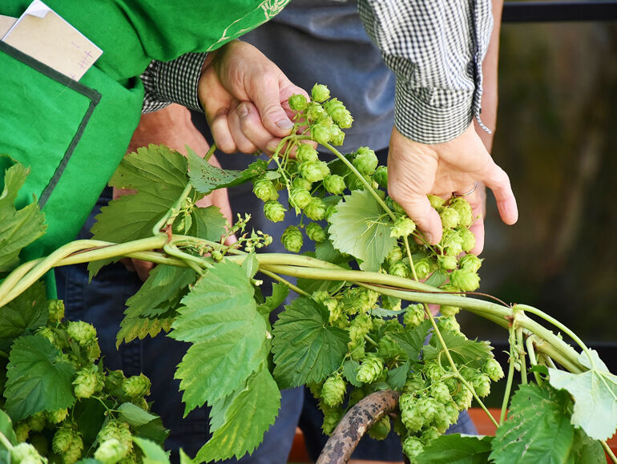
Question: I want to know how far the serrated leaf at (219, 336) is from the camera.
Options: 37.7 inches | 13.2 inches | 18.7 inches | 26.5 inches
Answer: 37.7 inches

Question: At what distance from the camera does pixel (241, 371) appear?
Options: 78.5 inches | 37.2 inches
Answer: 37.2 inches

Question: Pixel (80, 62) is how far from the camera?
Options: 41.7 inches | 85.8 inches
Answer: 41.7 inches

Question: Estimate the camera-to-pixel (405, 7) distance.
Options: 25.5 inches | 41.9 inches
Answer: 41.9 inches

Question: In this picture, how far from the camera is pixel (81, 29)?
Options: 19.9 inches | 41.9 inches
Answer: 41.9 inches

